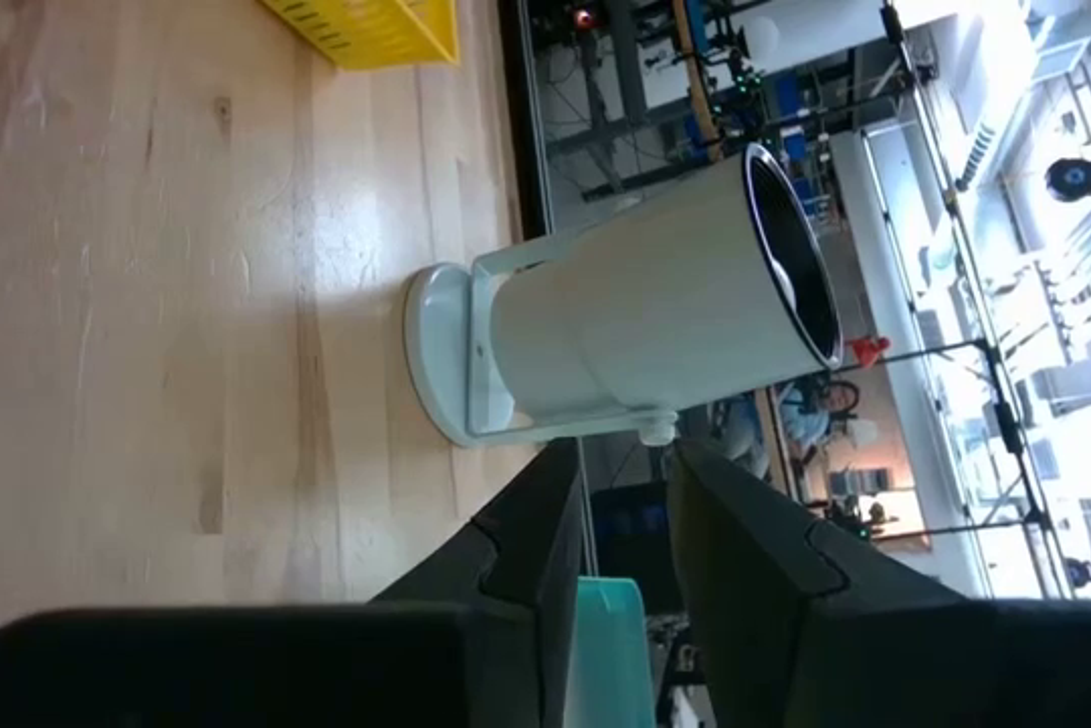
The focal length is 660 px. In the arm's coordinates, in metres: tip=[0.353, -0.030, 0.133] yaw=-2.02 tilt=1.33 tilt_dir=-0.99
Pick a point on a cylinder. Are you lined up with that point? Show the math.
Cylinder: at (679, 314)
Where the gripper would land if lowered straight down: (64, 584)
Gap right in the picture ≈ 0.119 m
Gap up in the picture ≈ 0.129 m
Picture right, in the arm's axes = (cos(yaw), sin(yaw)) = (cos(-2.02), sin(-2.02)) = (-0.434, -0.901)
Picture up, in the arm's axes = (-sin(yaw), cos(yaw)) = (0.901, -0.434)
Move = gap right * picture right + gap up * picture up = 0.119 * (-0.434, -0.901) + 0.129 * (0.901, -0.434) = (0.065, -0.163) m
Target = tip + move = (0.353, -0.030) + (0.065, -0.163) = (0.418, -0.193) m
Length of the move = sqrt(0.065^2 + (-0.163)^2) = 0.175 m
Lined up (within 0.02 m)? 0.175 >= 0.02, so no
